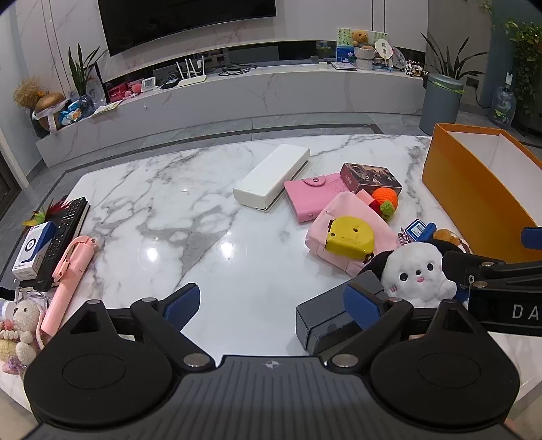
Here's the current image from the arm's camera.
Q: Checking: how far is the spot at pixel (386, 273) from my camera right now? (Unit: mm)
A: 224
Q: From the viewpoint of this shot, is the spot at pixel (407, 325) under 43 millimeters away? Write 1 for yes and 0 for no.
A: 0
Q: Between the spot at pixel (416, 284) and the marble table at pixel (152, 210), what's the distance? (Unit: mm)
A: 393
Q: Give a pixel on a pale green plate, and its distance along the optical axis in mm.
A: not in view
